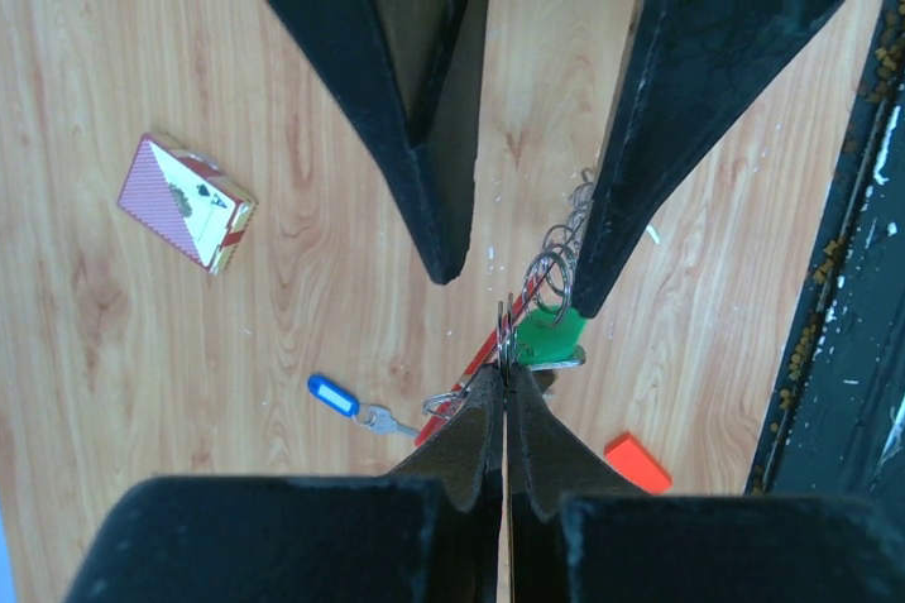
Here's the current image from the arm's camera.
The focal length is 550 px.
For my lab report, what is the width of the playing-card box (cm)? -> approximately 9.5 cm
